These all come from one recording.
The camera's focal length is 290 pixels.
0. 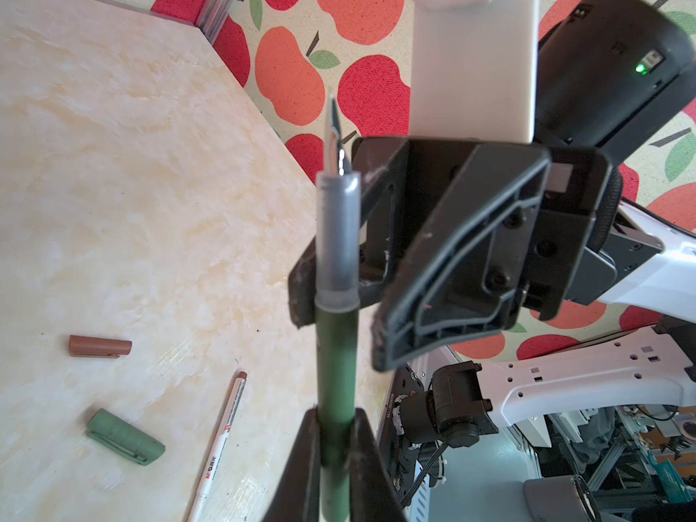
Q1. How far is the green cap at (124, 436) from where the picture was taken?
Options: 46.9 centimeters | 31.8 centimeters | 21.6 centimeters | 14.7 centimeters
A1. 21.6 centimeters

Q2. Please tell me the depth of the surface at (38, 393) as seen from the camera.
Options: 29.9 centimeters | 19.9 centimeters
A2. 19.9 centimeters

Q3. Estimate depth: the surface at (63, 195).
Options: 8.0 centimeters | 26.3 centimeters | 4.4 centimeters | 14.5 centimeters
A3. 26.3 centimeters

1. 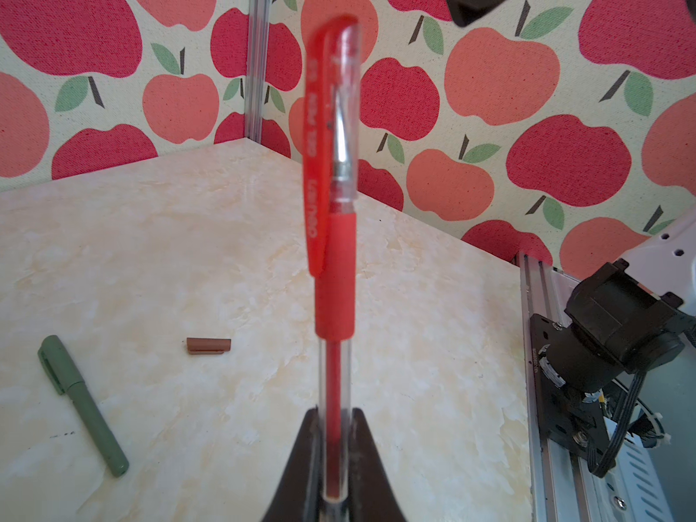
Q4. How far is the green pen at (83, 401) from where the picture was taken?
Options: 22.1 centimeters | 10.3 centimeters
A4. 22.1 centimeters

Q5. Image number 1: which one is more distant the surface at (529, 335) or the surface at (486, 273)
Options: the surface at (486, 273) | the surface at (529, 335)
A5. the surface at (486, 273)

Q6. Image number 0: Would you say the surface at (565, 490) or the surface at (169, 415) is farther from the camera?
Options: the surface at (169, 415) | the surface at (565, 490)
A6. the surface at (565, 490)

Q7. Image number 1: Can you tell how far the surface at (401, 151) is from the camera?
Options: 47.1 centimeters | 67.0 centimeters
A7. 67.0 centimeters

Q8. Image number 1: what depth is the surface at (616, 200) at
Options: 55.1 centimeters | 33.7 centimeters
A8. 55.1 centimeters

